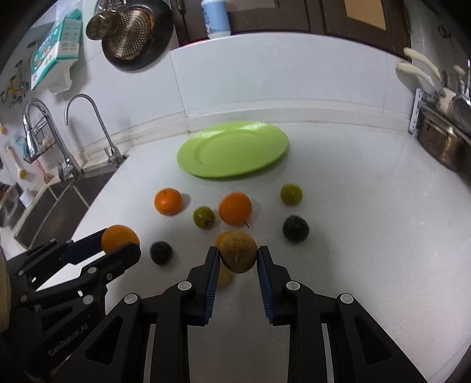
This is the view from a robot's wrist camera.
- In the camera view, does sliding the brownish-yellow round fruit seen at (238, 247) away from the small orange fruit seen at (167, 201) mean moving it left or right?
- right
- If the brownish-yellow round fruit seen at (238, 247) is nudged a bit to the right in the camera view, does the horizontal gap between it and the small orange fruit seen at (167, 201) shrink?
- no
